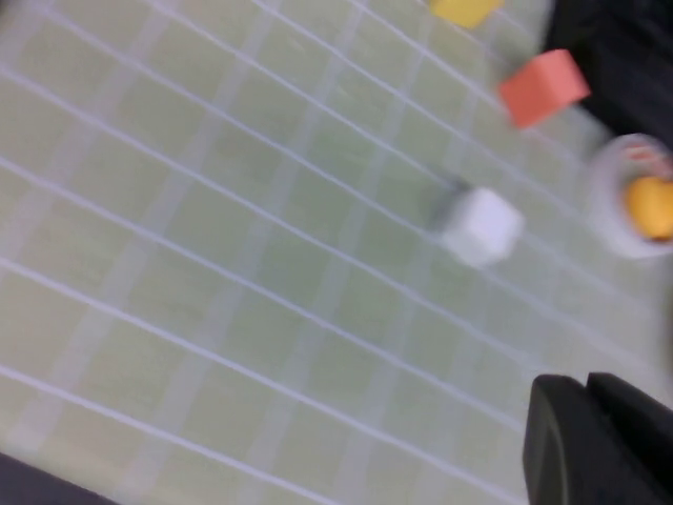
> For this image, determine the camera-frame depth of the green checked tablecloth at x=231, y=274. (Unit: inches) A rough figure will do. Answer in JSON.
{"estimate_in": 13}
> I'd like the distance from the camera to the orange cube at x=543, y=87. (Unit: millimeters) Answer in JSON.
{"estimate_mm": 436}
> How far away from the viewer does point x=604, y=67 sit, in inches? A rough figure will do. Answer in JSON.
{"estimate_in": 18}
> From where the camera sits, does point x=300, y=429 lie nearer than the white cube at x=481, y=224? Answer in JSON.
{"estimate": true}
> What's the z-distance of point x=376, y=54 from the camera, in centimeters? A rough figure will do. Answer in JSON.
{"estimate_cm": 42}
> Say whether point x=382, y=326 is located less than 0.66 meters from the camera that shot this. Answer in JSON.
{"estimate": true}
